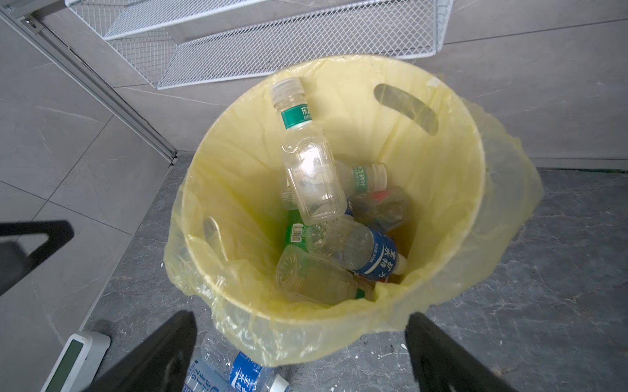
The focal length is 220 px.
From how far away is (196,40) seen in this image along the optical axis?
404 millimetres

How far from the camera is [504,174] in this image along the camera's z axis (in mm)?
141

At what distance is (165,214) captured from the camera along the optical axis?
0.639m

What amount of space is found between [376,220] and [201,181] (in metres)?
0.246

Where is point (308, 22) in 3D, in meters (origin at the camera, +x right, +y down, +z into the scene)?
(0.013, -0.247, 0.332)

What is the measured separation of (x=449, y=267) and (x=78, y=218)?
0.813 meters

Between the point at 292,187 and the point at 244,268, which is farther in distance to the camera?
the point at 292,187

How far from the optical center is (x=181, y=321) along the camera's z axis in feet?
0.278

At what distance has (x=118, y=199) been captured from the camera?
2.189 ft

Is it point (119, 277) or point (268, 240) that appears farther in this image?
point (119, 277)

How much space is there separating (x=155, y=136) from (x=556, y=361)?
1.019 m

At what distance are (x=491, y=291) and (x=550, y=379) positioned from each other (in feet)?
0.352

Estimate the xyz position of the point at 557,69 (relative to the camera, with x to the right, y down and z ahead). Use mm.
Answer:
(367, -169, 314)

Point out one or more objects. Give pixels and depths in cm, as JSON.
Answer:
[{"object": "yellow bag", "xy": [306, 326], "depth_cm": 13.2}, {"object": "green label", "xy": [297, 116], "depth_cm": 25.4}, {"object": "blue-labelled bottle", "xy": [372, 254], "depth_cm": 28.9}]

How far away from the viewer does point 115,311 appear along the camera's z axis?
53.5 centimetres

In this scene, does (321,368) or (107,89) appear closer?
(321,368)

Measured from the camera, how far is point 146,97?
594mm

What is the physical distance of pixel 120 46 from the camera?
324 millimetres
